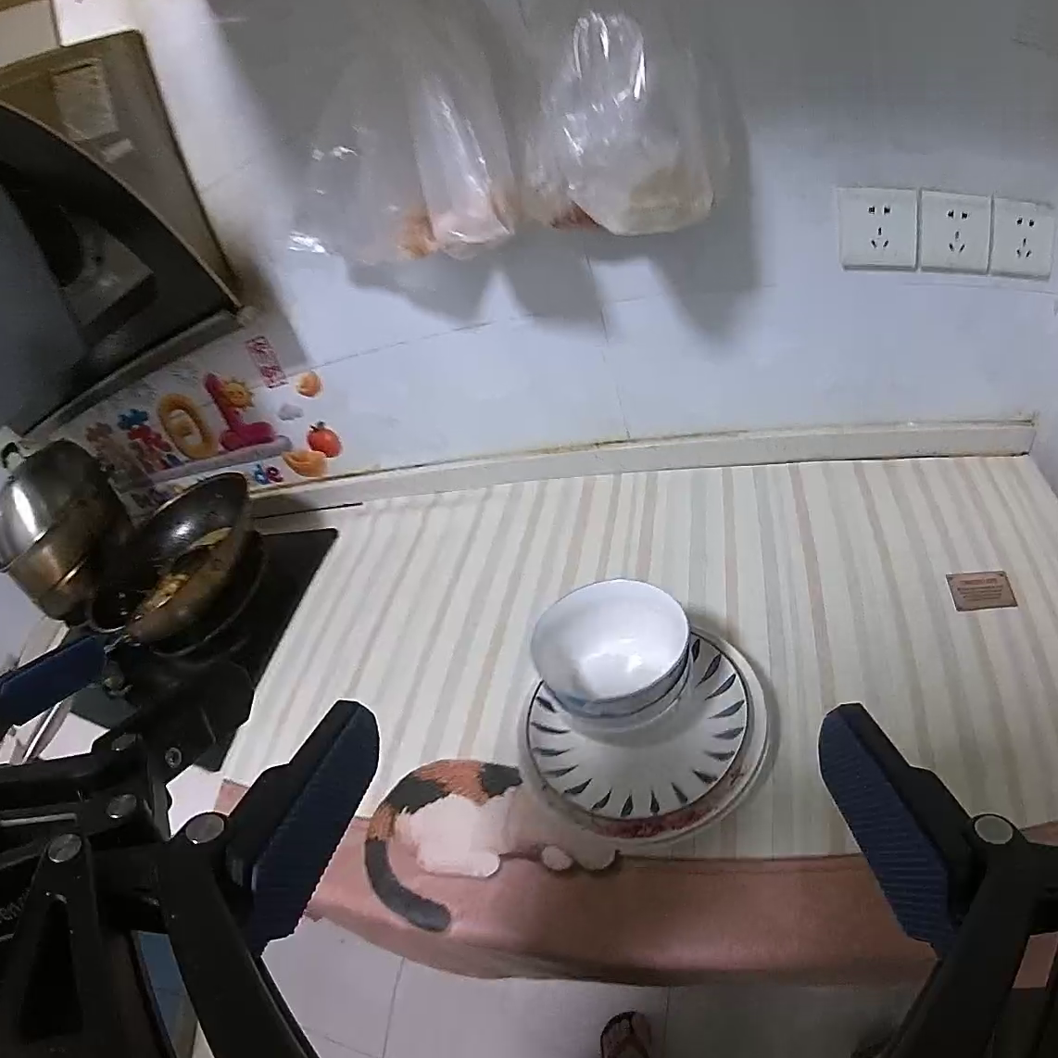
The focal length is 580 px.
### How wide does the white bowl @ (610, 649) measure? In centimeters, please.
11 cm

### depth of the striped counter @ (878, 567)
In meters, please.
0.54 m

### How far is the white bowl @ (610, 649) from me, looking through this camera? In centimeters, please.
44 cm

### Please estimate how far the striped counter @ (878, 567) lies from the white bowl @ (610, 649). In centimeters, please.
30 cm

